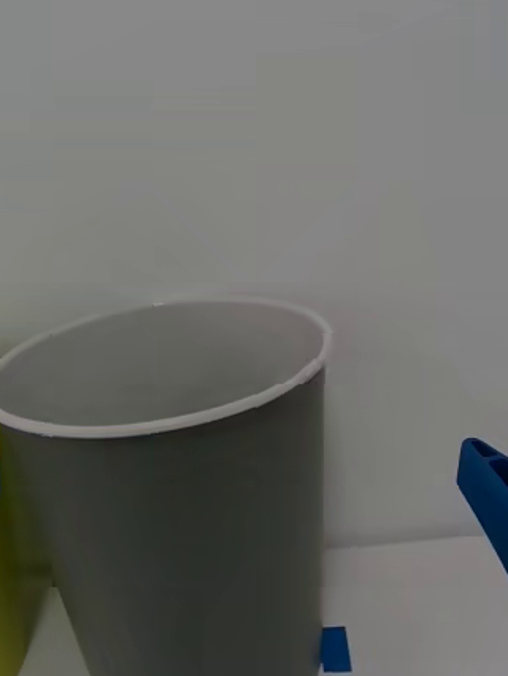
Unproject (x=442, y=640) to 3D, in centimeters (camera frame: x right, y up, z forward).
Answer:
(12.4, -20.0, 43.4)

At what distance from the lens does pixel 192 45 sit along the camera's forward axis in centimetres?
40.9

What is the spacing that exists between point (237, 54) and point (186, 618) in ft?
1.152

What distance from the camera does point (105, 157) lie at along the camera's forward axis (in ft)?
1.425

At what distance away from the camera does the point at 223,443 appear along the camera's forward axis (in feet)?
0.995

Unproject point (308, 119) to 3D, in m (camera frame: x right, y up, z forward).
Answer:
(0.038, 0.153, 0.428)

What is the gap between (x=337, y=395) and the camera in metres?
0.507

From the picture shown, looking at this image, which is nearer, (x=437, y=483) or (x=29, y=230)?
(x=29, y=230)

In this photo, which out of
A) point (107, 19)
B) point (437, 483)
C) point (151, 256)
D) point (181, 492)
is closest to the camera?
point (181, 492)

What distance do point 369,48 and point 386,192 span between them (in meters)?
0.100

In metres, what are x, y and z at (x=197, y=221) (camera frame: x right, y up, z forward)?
(-0.041, 0.086, 0.453)

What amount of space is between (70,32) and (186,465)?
0.302 meters

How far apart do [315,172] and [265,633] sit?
0.299 meters

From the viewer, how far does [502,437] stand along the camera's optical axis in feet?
1.719

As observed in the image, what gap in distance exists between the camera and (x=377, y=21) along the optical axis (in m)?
0.406

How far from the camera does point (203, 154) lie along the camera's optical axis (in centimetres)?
43.5

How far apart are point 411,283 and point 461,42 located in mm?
172

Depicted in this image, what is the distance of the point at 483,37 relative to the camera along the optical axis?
411mm

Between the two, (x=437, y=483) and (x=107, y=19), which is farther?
(x=437, y=483)

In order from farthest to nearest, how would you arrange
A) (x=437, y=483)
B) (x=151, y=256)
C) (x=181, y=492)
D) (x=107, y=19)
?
(x=437, y=483) → (x=151, y=256) → (x=107, y=19) → (x=181, y=492)

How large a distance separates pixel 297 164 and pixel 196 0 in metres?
0.130

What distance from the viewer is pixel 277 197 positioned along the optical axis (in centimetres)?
44.7

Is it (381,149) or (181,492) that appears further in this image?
(381,149)
